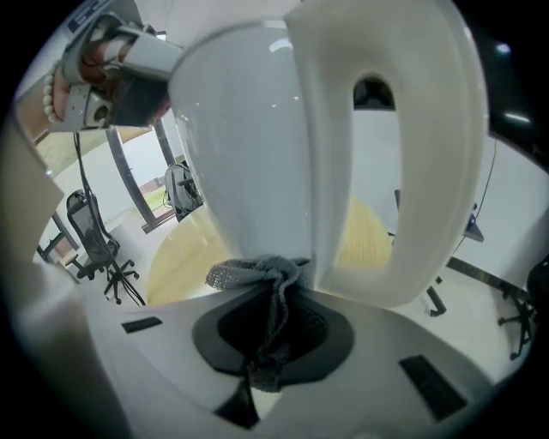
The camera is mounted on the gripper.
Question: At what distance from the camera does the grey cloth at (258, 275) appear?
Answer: Approximately 95 millimetres.

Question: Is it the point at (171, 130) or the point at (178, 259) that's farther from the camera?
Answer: The point at (171, 130).

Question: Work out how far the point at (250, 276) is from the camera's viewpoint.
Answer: Approximately 94 millimetres.

